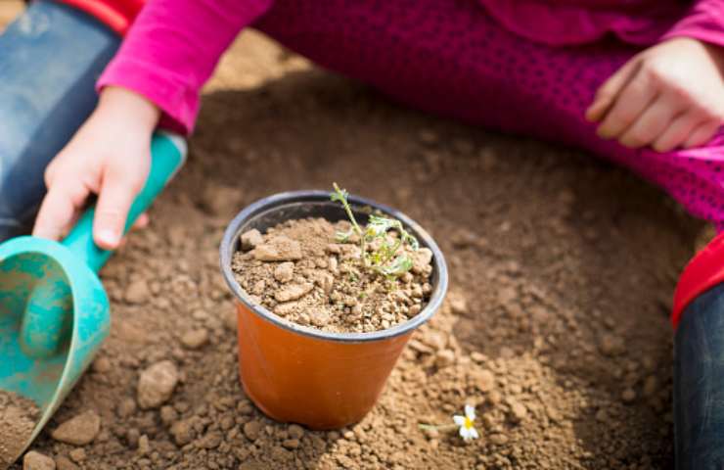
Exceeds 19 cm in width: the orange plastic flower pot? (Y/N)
N.
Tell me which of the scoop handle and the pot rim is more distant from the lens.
The scoop handle.
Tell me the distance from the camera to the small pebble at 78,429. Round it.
60 cm.
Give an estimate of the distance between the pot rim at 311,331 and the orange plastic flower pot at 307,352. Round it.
2 cm.
